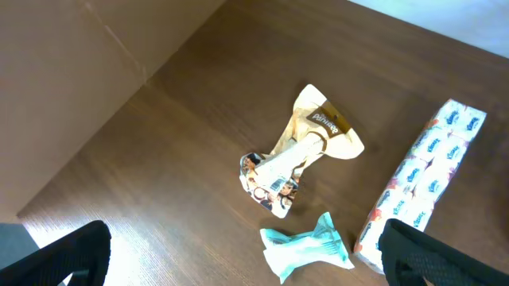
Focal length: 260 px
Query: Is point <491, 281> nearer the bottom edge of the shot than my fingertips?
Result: Yes
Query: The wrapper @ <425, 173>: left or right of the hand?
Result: Right
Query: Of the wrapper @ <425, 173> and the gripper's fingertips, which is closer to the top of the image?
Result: The wrapper @ <425, 173>
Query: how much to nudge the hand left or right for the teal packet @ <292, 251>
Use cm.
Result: Right by 5.4cm
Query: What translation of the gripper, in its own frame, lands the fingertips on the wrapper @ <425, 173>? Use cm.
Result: Right by 23.6cm, then down by 12.2cm, then forward by 23.1cm
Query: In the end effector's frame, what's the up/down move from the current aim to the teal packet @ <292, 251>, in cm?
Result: Down by 23.0cm
